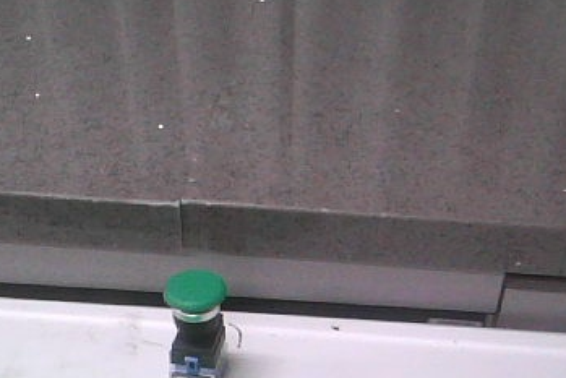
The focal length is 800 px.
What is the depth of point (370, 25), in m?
0.83
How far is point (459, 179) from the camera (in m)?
0.57
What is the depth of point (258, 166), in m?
0.57
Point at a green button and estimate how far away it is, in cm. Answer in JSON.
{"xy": [193, 292], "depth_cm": 48.3}
